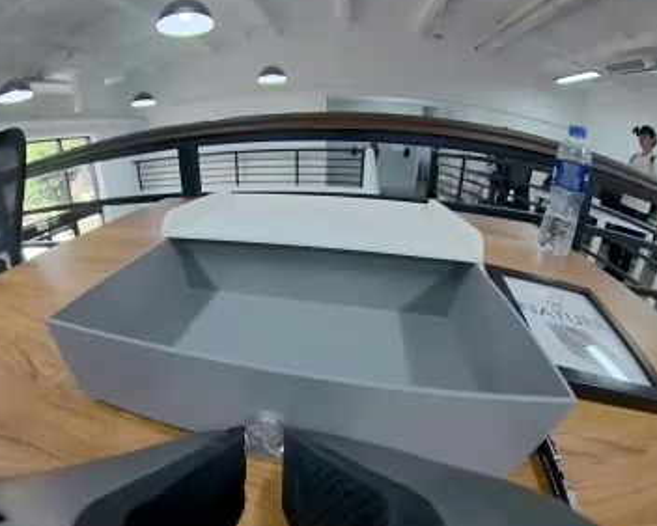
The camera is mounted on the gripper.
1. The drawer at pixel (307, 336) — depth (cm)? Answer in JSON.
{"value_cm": 19.1}
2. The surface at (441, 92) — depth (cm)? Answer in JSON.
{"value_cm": 529.5}
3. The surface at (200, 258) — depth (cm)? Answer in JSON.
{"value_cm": 22.5}
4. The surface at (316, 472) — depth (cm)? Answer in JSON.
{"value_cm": 7.4}
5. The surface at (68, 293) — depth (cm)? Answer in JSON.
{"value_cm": 22.5}
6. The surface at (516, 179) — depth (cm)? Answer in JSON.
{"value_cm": 343.9}
